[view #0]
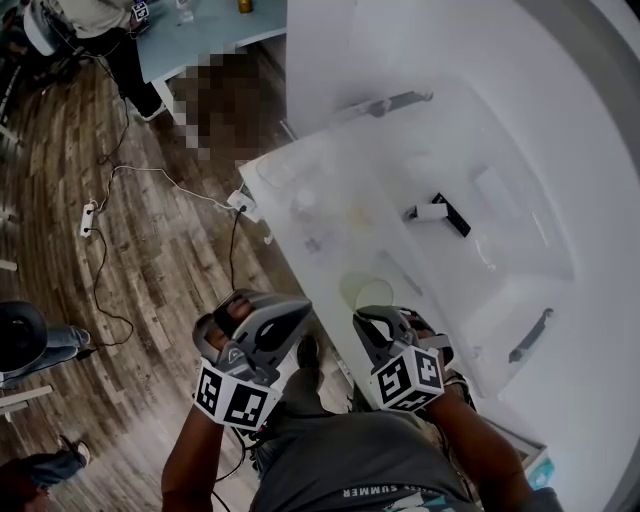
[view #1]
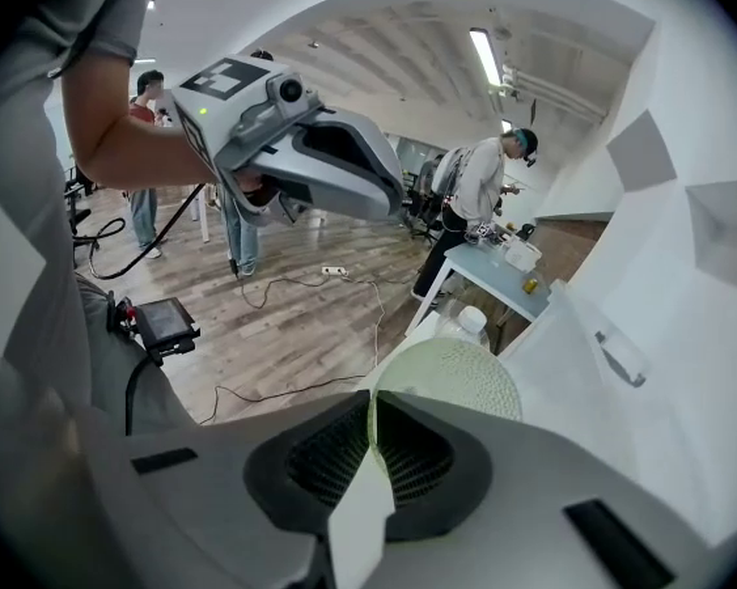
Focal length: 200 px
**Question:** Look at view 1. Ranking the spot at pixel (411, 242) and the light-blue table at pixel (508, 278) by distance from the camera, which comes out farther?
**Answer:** The spot at pixel (411, 242)

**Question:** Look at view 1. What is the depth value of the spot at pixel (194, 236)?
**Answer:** Approx. 5.8 feet

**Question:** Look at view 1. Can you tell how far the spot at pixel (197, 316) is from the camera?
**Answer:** Approx. 3.7 feet

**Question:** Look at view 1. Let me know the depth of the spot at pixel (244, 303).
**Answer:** Approx. 4.3 feet

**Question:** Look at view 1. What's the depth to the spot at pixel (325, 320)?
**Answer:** Approx. 4.7 feet

